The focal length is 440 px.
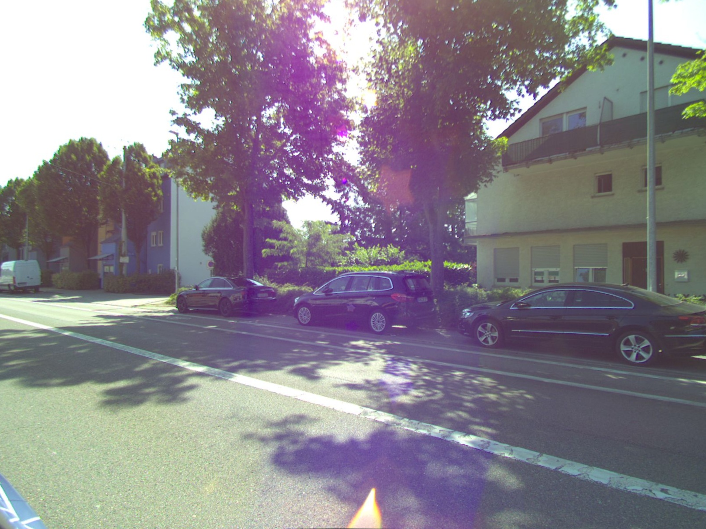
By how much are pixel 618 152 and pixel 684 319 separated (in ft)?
35.8

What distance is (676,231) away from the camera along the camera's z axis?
51.0 feet

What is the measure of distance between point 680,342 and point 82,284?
41442 mm

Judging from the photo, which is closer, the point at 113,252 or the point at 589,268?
the point at 589,268

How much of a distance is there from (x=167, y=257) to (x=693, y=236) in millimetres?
33086

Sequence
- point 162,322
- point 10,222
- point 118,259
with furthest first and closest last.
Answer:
point 10,222, point 118,259, point 162,322

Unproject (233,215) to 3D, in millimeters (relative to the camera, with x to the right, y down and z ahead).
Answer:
(-6504, -2578, 23790)

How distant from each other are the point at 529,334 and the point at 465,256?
28166mm

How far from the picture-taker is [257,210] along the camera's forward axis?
2314 cm

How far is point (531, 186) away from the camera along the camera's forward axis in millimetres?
19445

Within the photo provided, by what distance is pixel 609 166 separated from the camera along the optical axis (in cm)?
1719

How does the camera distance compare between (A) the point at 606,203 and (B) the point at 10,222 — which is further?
(B) the point at 10,222

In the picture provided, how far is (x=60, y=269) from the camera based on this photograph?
44494 mm

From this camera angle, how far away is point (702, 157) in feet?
49.4

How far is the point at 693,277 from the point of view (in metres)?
15.2

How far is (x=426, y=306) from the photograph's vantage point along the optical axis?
11423mm

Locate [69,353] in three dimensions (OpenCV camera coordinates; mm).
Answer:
(-5069, 1550, 7784)

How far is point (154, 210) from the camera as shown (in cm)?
3249

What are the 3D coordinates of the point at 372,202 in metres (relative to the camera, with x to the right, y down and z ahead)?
(1.56, -4.78, 34.97)

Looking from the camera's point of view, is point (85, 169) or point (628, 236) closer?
point (628, 236)

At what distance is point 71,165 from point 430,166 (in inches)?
1452

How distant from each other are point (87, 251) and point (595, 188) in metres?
41.0

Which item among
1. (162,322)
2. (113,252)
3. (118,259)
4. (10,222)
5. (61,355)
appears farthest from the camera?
(10,222)
